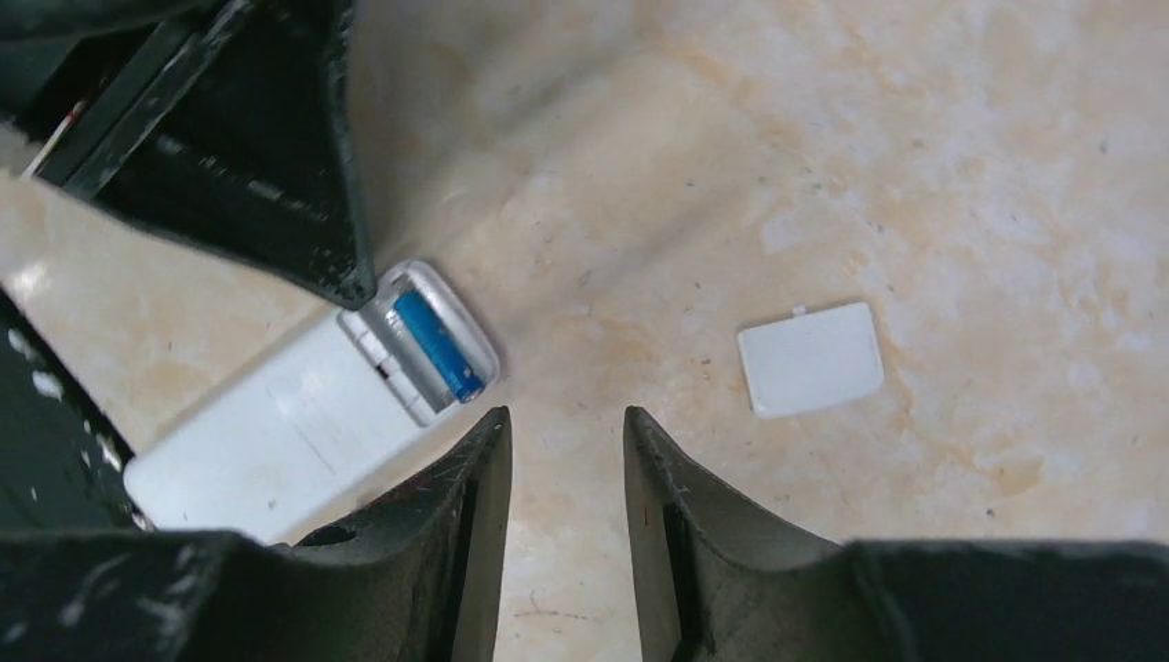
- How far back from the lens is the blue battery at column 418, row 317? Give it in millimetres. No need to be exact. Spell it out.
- Two hundred millimetres
